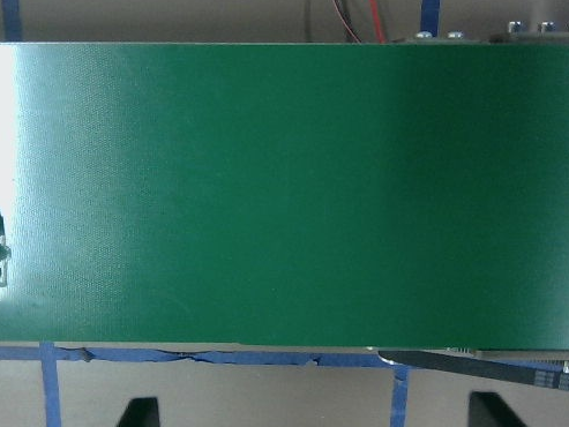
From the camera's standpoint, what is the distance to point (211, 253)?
264mm

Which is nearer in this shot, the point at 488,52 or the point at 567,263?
the point at 488,52

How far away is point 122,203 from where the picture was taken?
25.9cm

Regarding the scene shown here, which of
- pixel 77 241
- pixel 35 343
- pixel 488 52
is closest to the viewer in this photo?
pixel 488 52

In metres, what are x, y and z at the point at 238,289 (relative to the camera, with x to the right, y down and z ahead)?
(-0.023, 0.038, 0.268)

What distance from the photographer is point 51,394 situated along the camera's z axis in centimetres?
36.5

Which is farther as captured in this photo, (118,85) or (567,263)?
(567,263)

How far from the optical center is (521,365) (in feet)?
0.948

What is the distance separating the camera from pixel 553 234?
26.4 cm

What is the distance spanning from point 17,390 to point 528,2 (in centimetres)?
40.3

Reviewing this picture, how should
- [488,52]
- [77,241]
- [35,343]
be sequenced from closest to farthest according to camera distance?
1. [488,52]
2. [77,241]
3. [35,343]

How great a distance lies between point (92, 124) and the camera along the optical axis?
0.250 meters

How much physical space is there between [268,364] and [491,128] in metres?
0.207

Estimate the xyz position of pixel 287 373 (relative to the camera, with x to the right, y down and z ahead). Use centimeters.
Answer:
(0.2, 10.8, 36.1)

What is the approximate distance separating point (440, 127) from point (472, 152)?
0.020m

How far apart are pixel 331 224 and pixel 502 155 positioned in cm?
8.6

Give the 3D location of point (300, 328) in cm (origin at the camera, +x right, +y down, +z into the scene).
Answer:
(0.8, 5.8, 27.2)

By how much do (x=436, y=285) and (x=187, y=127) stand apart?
0.144 meters

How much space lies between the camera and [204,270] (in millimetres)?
266

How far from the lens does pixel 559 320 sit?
0.897 ft

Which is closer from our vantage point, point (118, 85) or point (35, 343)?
point (118, 85)

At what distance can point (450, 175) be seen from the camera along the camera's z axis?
257 millimetres

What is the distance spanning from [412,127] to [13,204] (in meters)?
0.195
